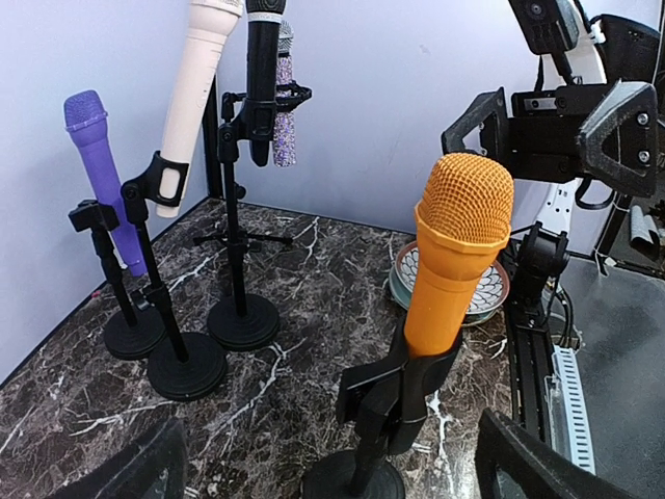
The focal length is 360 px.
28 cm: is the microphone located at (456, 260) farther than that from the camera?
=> no
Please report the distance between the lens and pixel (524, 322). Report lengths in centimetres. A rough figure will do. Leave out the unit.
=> 53
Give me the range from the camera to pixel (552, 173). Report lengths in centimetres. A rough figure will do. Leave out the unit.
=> 21
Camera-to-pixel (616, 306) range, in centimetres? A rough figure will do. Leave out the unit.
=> 57
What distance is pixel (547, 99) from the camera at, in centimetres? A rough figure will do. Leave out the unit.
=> 20
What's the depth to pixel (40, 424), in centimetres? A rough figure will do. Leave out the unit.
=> 33
